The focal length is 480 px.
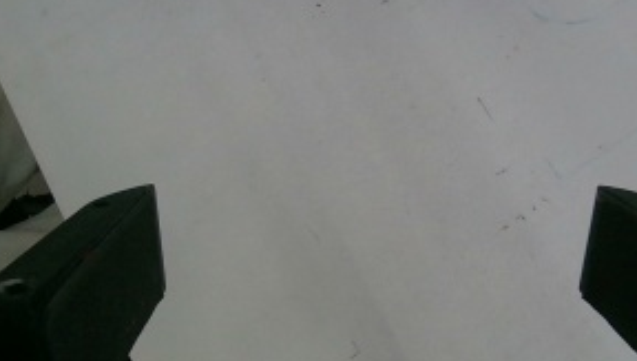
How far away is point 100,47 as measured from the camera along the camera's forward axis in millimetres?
286

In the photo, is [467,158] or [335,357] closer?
[335,357]

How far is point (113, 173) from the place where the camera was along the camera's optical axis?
0.27 meters

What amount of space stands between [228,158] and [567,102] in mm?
201

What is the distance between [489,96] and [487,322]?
0.421 feet

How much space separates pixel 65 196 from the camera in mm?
265

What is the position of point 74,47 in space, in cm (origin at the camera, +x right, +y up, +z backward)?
(-14.5, 7.9, -28.6)

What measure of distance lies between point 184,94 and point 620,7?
0.27 m

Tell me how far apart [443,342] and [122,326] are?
205mm

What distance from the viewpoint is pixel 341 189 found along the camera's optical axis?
0.27 m

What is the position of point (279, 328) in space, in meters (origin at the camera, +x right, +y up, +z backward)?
(-0.020, -0.077, -0.250)

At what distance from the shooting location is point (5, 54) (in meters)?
0.28

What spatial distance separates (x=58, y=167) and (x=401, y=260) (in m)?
0.20

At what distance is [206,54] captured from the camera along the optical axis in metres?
0.29

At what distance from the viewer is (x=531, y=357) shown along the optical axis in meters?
0.25

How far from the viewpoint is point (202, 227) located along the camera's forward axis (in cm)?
26.2

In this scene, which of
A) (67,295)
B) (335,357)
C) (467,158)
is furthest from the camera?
(467,158)

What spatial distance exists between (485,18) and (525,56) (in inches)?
1.32

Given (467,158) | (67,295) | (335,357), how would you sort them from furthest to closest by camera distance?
(467,158) → (335,357) → (67,295)

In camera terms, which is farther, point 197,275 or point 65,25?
point 65,25

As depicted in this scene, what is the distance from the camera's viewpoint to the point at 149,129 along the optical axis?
10.82 inches

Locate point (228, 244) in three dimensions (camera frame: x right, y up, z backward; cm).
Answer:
(-4.8, -3.5, -26.0)

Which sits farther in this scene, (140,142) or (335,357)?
(140,142)
